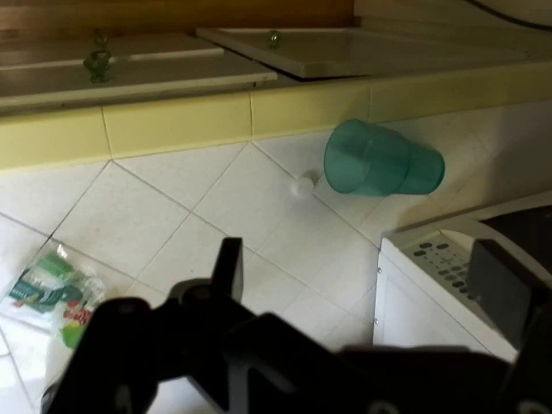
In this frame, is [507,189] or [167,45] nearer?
[507,189]

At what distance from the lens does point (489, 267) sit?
14.4 centimetres

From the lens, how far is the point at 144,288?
0.527 metres

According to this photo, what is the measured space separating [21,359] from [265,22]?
3.800 feet

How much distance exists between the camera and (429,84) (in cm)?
53.5

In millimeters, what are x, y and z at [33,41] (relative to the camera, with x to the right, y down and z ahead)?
(-645, -442, 1122)

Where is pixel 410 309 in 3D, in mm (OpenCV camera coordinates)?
(185, 141, 580)

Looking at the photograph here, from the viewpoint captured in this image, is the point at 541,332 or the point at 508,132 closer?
the point at 541,332

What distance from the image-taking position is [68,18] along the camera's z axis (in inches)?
44.45

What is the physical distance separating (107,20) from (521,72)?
1045 millimetres

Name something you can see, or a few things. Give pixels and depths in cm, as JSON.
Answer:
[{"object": "microwave", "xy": [426, 322], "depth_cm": 55.0}, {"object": "cup", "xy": [383, 161], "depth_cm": 47.1}]

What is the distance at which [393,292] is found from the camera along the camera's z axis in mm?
619

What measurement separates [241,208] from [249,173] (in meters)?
0.047

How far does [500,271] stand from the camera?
137 millimetres

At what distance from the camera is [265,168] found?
0.511 meters

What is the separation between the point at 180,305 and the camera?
11.2cm

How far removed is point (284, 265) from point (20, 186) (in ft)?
1.095

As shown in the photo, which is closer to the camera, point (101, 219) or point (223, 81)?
point (101, 219)
